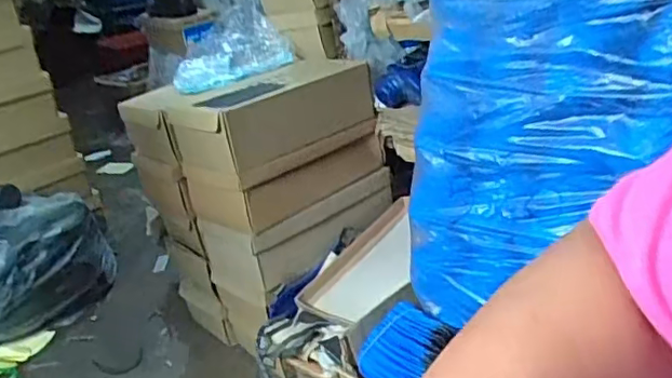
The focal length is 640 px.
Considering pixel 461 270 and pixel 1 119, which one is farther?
pixel 1 119

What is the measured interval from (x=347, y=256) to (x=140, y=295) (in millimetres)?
627

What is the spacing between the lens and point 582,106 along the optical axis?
641 millimetres

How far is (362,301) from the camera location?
1146 millimetres

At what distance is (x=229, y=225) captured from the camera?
1034 mm

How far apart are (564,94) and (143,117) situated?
723 mm

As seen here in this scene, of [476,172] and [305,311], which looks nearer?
[476,172]

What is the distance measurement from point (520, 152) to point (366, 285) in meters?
0.503

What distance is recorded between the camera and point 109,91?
257.6cm

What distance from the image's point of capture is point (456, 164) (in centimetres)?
78.9

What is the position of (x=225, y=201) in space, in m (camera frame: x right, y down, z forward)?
(-0.175, 0.020, 1.009)

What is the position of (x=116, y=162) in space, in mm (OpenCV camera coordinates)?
(-788, -95, 2287)

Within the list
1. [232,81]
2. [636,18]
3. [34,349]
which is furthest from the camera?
[34,349]

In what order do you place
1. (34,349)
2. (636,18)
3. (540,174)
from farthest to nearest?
(34,349) > (540,174) > (636,18)

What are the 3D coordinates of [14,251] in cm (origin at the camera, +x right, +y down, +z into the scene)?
(-67.2, 13.0, 133.3)

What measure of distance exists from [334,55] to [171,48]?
1.118 meters

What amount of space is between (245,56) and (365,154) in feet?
1.081

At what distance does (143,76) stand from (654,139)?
7.244ft

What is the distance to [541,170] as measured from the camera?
0.699 metres

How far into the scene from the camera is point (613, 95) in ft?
2.050

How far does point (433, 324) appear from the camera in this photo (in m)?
0.816

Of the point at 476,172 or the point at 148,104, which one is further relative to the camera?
the point at 148,104

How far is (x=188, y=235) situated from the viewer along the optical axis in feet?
3.903
